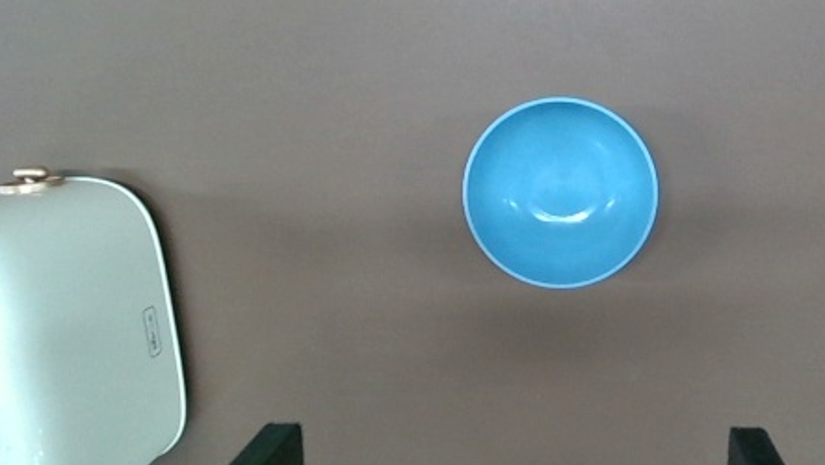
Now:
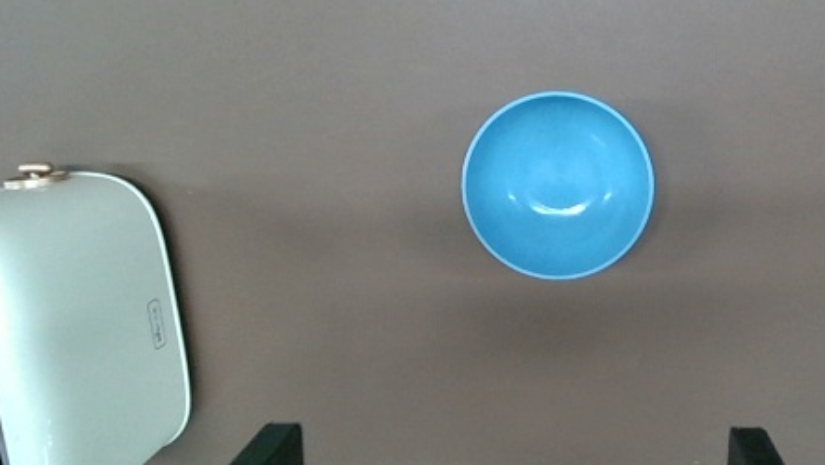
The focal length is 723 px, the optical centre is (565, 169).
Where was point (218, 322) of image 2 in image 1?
[215, 330]
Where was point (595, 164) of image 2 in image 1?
[598, 171]
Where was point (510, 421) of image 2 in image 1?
[510, 431]
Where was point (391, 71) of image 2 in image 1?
[391, 76]
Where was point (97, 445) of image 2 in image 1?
[90, 455]
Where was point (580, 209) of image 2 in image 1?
[583, 216]
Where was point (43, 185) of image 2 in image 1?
[38, 190]
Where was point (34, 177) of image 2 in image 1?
[29, 182]
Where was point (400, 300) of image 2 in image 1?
[399, 308]
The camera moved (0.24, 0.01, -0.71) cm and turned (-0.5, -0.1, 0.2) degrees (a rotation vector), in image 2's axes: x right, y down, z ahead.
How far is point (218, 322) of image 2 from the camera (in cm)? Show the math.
Same point in image 1: (215, 330)
Lens distortion: small
Without the rotation = (215, 330) rotated by (0.5, 0.1, -0.2) degrees = (218, 324)
Shift in y = 324 − 322 = 2 px, too small to triangulate
Estimated depth ≈ 59.0 cm
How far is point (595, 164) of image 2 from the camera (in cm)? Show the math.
Same point in image 1: (598, 171)
Lens distortion: small
Without the rotation = (598, 171) rotated by (0.5, 0.1, -0.2) degrees = (599, 165)
Shift in x = 599 − 595 = 4 px, too small to triangulate
Estimated depth ≈ 54.2 cm
